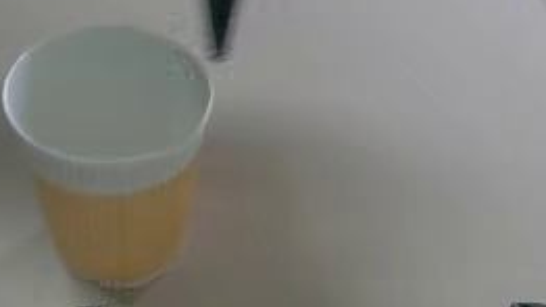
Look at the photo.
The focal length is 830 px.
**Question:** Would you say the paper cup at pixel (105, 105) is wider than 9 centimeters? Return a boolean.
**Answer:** false

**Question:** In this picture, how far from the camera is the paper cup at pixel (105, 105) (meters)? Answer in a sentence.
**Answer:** From the viewpoint of this photo, the paper cup at pixel (105, 105) is 0.30 meters away.

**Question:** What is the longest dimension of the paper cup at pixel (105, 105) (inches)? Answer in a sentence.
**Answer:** The true length of the paper cup at pixel (105, 105), not its pixel size, is 4 inches.

